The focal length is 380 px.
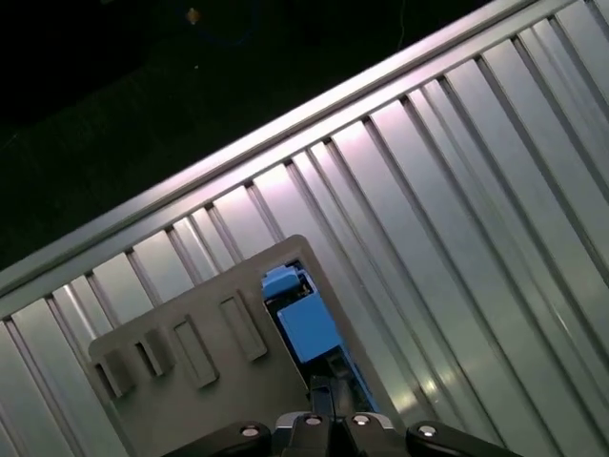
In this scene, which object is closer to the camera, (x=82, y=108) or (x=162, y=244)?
(x=162, y=244)

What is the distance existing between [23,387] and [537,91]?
0.524 meters

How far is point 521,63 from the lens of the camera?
13.55 inches

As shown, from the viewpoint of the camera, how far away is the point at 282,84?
3.737 feet

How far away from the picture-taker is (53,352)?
1.044 feet

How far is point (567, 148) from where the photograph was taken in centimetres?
34.0

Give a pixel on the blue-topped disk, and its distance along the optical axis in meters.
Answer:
(308, 329), 0.169 meters

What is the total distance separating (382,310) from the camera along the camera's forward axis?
32.8cm

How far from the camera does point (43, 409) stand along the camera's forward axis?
0.315m

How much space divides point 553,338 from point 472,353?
0.075 m

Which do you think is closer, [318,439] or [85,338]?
[318,439]

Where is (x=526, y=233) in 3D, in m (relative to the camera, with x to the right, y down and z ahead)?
(0.199, 0.004, 0.336)

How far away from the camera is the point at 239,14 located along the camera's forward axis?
1156 mm

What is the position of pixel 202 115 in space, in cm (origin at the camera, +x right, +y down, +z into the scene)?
(-30.5, -33.6, 112.8)

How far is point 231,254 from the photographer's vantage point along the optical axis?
32.9 cm

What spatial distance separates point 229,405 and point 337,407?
21.7cm

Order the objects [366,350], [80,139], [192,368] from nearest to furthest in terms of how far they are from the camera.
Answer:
[192,368] → [366,350] → [80,139]

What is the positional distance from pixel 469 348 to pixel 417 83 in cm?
24.0
